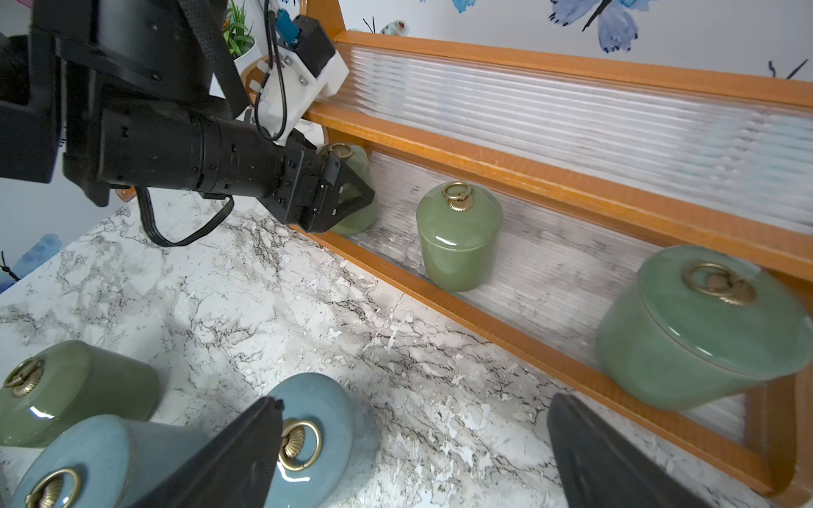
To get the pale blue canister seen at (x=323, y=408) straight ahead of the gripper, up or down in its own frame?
Shift down.
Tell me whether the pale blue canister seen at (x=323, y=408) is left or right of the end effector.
Confirmed: left.
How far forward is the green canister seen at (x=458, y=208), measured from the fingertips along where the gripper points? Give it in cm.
About 16.3 centimetres.
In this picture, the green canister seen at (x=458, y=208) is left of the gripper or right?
I'm going with right.
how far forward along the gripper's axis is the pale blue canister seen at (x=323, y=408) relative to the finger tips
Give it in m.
That'd be 0.059 metres.
